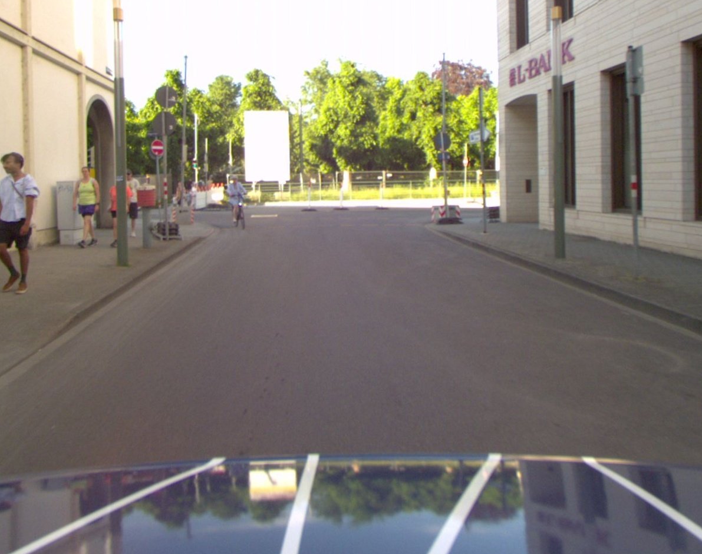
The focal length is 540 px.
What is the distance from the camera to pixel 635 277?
8.94 metres

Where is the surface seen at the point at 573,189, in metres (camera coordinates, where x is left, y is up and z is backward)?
(-5.33, 2.17, -13.28)

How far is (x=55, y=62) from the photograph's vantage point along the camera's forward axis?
423 inches

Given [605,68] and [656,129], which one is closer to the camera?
[656,129]

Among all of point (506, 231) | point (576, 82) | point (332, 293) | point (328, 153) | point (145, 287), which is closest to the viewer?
point (332, 293)

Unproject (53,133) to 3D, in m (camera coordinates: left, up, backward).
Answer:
(6.66, 3.16, -11.17)

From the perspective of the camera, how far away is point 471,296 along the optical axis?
8.09 m

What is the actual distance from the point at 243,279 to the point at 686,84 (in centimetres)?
805

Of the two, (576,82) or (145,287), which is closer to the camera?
(145,287)

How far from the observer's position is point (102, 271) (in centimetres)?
920

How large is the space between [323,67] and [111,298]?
66.9 metres

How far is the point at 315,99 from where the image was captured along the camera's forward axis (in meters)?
69.2

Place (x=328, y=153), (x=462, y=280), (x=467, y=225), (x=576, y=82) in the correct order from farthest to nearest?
(x=328, y=153) → (x=467, y=225) → (x=576, y=82) → (x=462, y=280)

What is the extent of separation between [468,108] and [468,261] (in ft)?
139

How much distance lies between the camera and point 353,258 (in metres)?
11.6

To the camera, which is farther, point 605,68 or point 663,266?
point 605,68

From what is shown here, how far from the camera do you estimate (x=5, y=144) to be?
30.2ft

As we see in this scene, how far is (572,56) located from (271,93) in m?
31.4

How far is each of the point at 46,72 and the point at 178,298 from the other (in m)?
6.84

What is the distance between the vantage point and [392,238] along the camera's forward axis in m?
15.1

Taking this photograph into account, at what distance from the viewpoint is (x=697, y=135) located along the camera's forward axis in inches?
357

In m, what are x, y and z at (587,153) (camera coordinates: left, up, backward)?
(-5.18, 2.75, -12.00)

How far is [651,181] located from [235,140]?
3325 centimetres
